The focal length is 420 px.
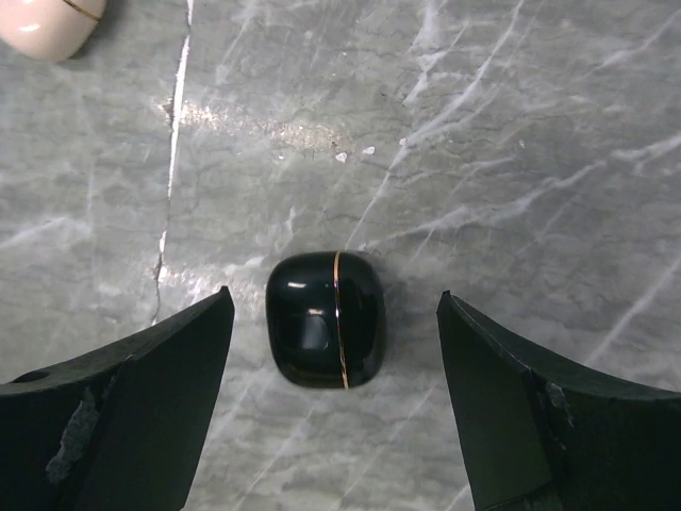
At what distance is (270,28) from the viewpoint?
6.17 inches

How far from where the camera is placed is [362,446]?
7.19 inches

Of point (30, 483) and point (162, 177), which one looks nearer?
point (30, 483)

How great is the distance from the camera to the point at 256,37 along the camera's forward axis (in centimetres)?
15.8

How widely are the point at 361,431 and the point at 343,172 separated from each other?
0.110 m

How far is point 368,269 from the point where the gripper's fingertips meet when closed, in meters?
0.018

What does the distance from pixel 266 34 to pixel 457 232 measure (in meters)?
0.104

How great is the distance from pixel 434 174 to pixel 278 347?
8.7 cm

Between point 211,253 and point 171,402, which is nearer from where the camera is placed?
point 171,402

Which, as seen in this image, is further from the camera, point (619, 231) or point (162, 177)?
point (162, 177)

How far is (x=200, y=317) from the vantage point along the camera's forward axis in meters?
0.119

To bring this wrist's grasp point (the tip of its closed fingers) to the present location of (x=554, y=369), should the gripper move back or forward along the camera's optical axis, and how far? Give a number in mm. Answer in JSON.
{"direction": "back", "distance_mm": 68}

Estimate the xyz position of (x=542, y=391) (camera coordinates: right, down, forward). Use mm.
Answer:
(33, 23, 71)

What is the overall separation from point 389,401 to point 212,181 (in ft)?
0.387

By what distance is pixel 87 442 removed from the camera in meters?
0.069

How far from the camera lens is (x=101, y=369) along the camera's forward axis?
0.080 m

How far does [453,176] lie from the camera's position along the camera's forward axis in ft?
0.516

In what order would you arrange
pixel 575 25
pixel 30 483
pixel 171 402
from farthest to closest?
pixel 575 25 → pixel 171 402 → pixel 30 483

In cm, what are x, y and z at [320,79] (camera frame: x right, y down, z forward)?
(-1.0, -6.6, 15.8)

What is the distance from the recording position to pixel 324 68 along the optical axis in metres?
0.157

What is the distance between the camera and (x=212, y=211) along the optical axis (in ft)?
0.567

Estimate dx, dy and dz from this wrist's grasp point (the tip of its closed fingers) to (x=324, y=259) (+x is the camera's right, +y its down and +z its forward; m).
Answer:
(-0.004, -0.016, 0.003)

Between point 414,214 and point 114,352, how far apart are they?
0.111 meters

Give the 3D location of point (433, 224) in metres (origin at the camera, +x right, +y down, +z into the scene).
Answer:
(0.033, -0.011, 0.162)

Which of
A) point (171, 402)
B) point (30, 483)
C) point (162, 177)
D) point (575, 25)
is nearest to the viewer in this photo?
point (30, 483)

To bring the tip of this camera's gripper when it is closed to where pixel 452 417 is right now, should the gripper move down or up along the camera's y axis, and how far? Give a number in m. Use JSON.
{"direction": "down", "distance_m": 0.050}

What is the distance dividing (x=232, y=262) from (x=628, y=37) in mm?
167
